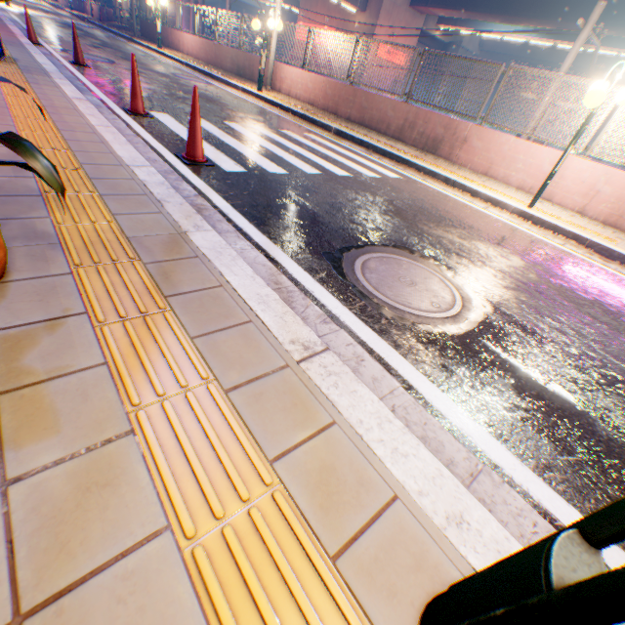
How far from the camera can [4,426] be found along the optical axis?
3.29 feet

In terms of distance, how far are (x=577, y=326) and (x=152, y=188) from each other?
418 centimetres

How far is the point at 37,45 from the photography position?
8922mm

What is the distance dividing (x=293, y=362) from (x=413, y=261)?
2338 millimetres

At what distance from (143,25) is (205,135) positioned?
26059 mm

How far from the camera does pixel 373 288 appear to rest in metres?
2.70

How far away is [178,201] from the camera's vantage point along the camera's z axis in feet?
8.59

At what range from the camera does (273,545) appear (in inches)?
36.1

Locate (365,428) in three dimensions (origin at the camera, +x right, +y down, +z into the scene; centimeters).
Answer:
(22, 49, 132)

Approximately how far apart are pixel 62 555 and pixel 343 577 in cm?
75

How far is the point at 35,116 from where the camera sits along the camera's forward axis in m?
3.44

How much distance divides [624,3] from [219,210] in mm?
32356

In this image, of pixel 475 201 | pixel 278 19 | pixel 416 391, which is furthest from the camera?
pixel 278 19

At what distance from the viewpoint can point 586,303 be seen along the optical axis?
3.61 m

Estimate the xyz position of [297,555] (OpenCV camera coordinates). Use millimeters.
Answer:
(-45, 714, 919)

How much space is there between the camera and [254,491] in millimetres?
1024

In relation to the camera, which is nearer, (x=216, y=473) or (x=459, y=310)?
(x=216, y=473)

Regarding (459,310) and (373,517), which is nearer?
(373,517)

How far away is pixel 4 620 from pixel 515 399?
2388 mm

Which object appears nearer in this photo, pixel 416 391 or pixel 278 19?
pixel 416 391

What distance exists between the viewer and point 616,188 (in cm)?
640

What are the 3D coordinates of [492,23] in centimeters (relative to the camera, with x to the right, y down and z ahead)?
(1690, -2707, 2931)

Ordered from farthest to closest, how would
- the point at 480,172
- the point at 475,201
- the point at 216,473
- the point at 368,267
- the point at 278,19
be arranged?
the point at 278,19 → the point at 480,172 → the point at 475,201 → the point at 368,267 → the point at 216,473
